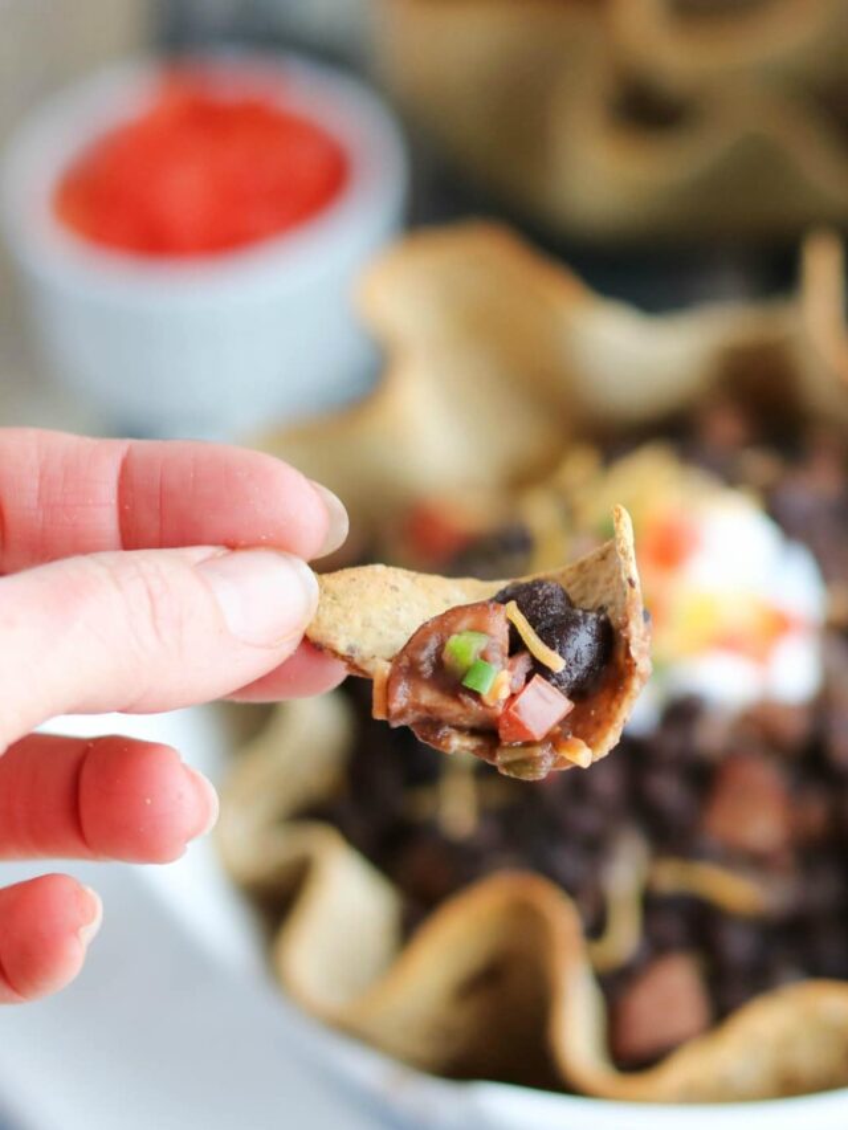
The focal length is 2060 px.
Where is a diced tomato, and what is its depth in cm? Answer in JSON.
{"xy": [533, 713], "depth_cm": 22.6}
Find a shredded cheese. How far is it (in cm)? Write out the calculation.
Pixel: (622, 905)
Endpoints: (608, 973), (634, 832)
Apparent span = sqrt((634 - 608)^2 + (973 - 832)^2) = 143 px
True span: about 2.5 cm
Distance from the camera = focal length * true span / apparent span = 2060 * 2.5 / 143 = 36.0 cm
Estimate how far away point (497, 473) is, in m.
0.45
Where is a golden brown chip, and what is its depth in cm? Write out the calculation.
Pixel: (418, 598)
Endpoints: (319, 606), (648, 637)
Apparent span = sqrt((648 - 319)^2 + (637 - 606)^2) = 330 px
True span: about 3.7 cm
Distance from the camera = focal length * true span / apparent span = 2060 * 3.7 / 330 = 23.1 cm
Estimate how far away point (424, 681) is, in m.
0.23
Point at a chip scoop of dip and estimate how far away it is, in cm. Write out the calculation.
Pixel: (500, 656)
Endpoints: (309, 637), (648, 667)
Apparent span = sqrt((648 - 309)^2 + (667 - 637)^2) = 340 px
True span: about 3.8 cm
Distance from the camera = focal length * true span / apparent span = 2060 * 3.8 / 340 = 23.0 cm
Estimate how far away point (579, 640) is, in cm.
22.8
